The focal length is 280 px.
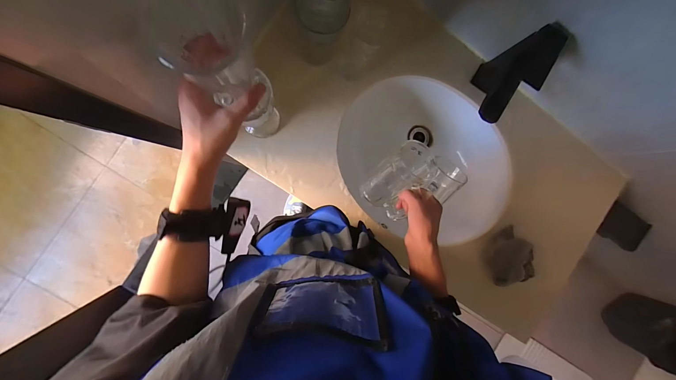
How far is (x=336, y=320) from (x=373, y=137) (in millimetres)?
638

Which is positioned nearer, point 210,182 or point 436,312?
point 436,312

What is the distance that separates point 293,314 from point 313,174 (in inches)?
15.11

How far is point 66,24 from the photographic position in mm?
243

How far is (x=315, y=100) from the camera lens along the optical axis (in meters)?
0.582

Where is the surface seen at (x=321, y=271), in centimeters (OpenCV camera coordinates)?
(-1.8, 8.7, 30.2)

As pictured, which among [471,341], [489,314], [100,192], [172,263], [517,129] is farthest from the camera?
[100,192]

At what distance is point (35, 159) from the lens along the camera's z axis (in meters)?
1.205

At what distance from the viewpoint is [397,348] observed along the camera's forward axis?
0.215m

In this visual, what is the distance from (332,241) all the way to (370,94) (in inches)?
19.00

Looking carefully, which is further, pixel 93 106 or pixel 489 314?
pixel 489 314

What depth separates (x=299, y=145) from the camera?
1.937 ft

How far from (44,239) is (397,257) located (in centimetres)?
149.9

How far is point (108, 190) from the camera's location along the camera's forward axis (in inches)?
48.26

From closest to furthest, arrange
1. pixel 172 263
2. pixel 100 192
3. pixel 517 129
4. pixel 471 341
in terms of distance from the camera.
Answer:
pixel 471 341, pixel 172 263, pixel 517 129, pixel 100 192

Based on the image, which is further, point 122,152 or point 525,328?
point 122,152

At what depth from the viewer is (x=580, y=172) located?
636 mm

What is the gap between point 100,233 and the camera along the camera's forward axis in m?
1.241

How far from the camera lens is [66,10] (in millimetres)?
240

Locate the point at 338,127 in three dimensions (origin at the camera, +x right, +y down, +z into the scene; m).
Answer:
(0.000, -0.129, 0.593)

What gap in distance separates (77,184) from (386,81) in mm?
1349

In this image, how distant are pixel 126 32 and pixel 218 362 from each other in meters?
0.325

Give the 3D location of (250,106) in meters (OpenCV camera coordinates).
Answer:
(-0.098, -0.094, 0.318)
